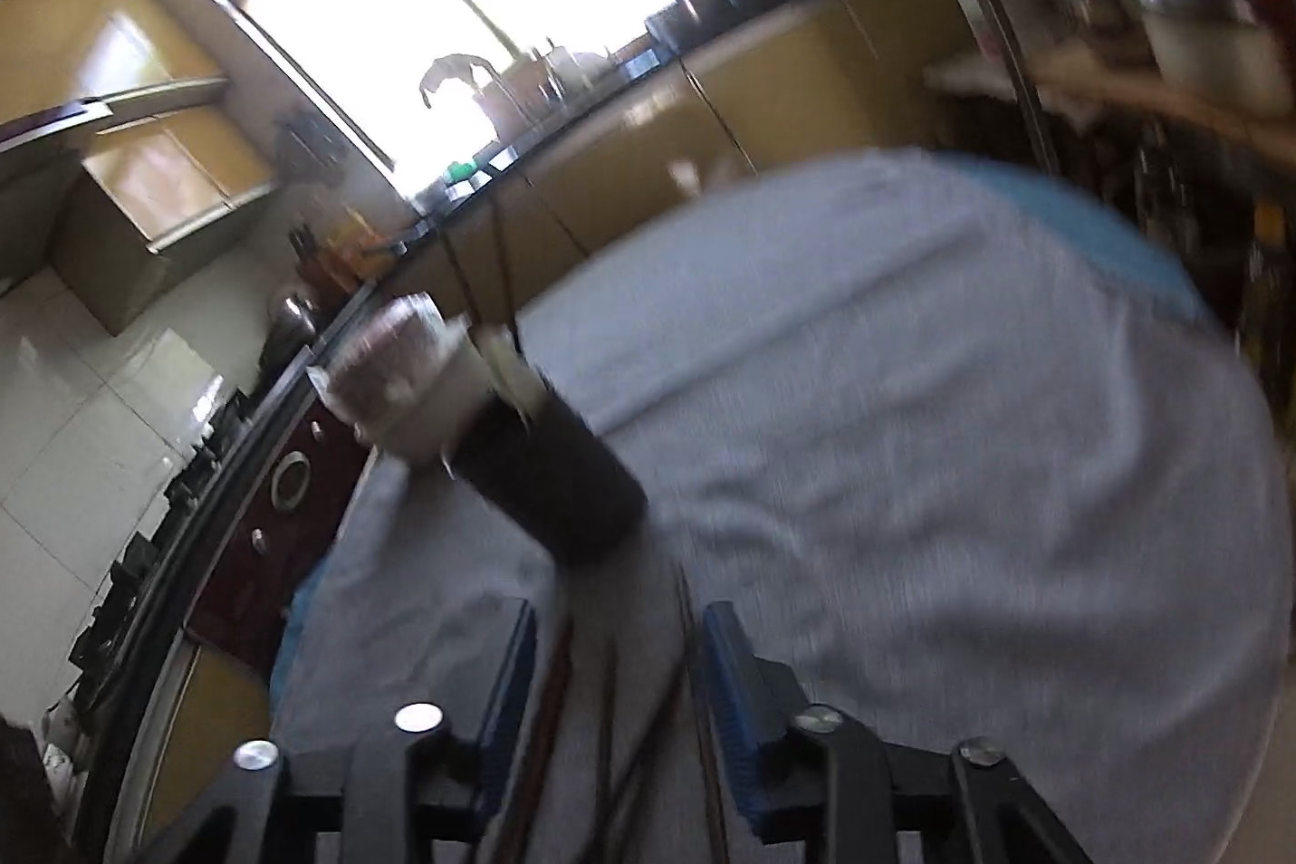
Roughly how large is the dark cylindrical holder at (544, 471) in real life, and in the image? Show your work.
True size ~ 11.7 cm
Opposite edges: (480, 413), (626, 536)
Size in pixels = sqrt((626 - 480)**2 + (536 - 413)**2) = 191 px
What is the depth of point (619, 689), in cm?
26.4
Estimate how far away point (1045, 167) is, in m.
0.529
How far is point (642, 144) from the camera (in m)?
1.041
